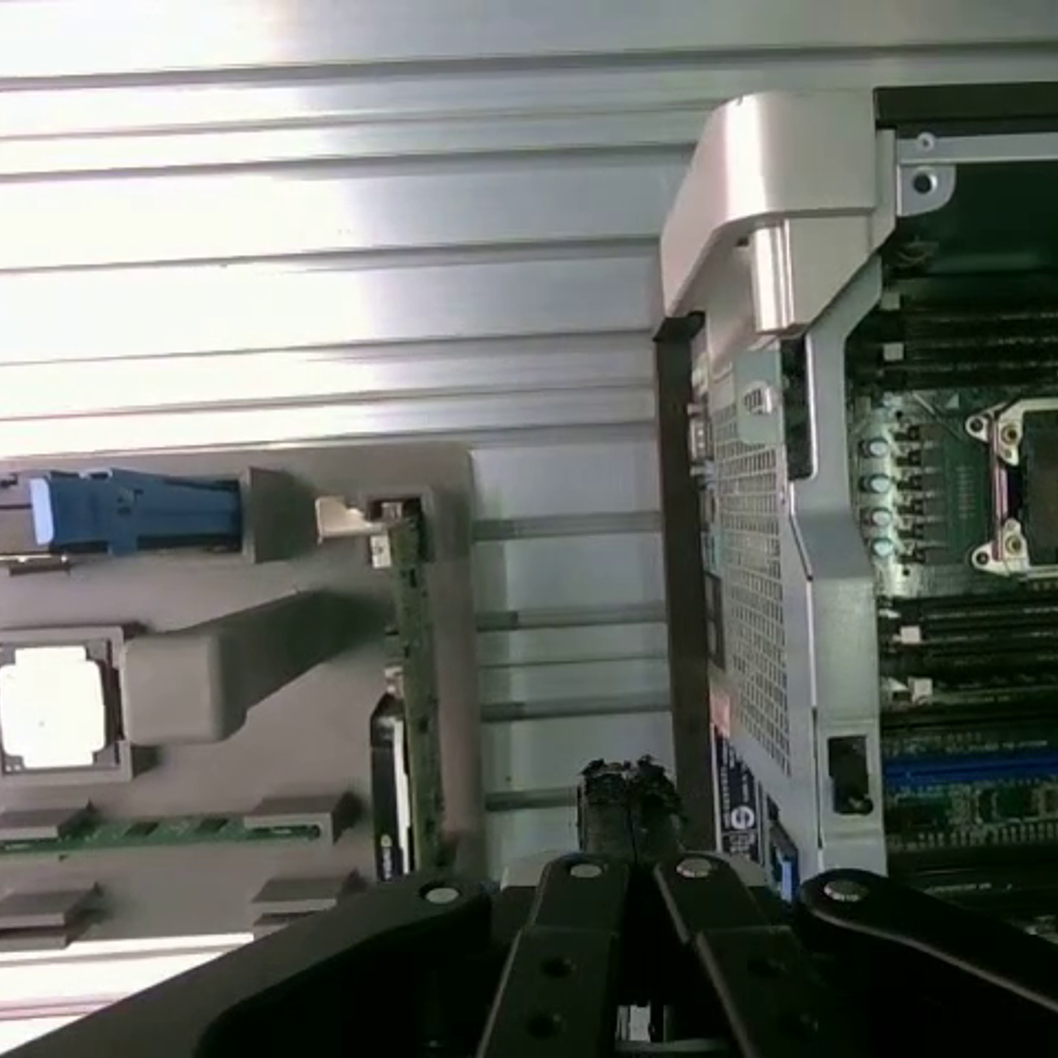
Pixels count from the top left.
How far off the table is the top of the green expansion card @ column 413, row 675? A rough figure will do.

0.08 metres

